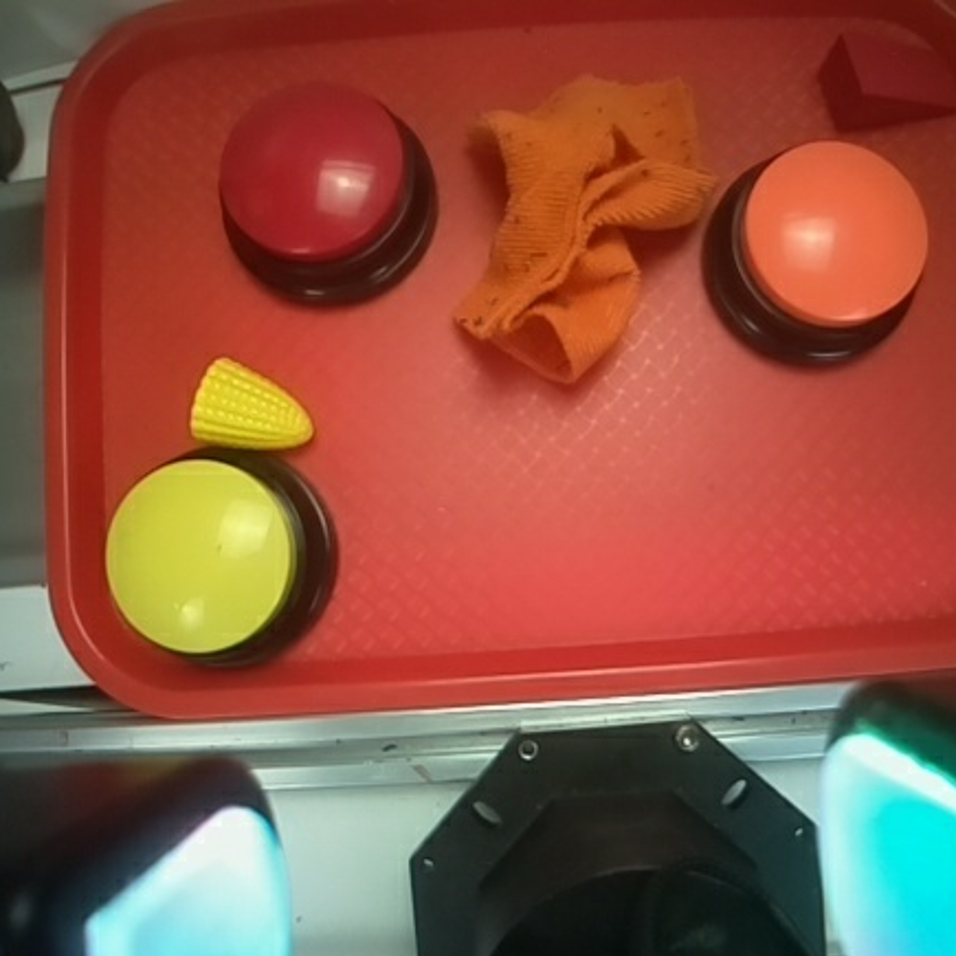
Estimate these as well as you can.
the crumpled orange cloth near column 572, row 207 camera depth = 23.4 centimeters
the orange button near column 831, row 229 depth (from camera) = 26.0 centimeters
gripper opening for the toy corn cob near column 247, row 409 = 2.9 centimeters
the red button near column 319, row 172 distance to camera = 26.2 centimeters
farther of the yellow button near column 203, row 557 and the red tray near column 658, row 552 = the red tray
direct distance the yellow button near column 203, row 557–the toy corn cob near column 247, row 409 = 5.9 centimeters
